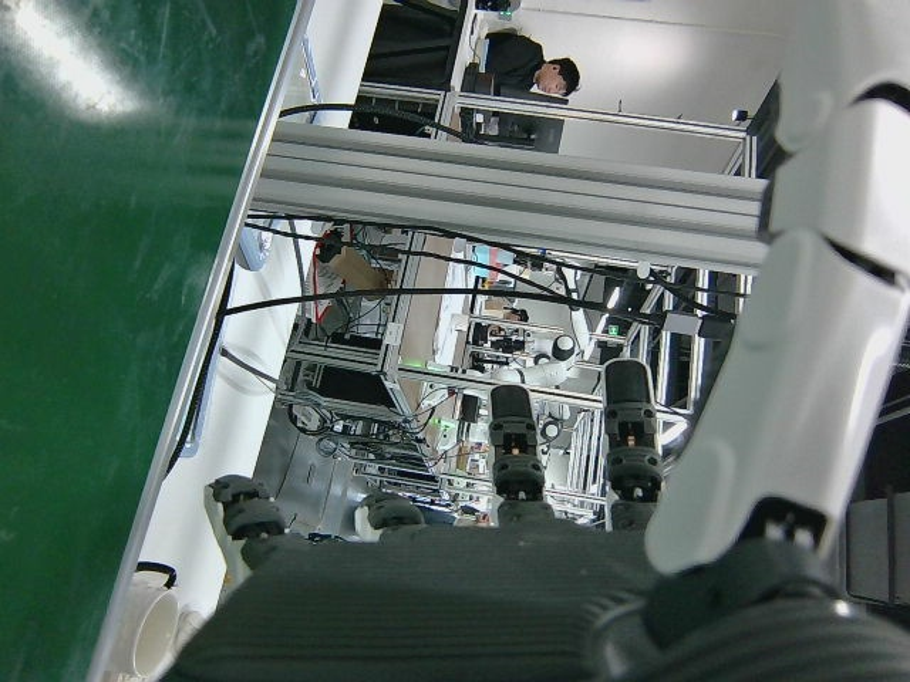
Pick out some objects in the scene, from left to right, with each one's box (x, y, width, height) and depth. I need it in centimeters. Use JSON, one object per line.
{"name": "white mug", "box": [109, 563, 70, 115], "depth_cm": 69.8}
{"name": "aluminum profile beam", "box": [253, 122, 513, 152], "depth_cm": 45.5}

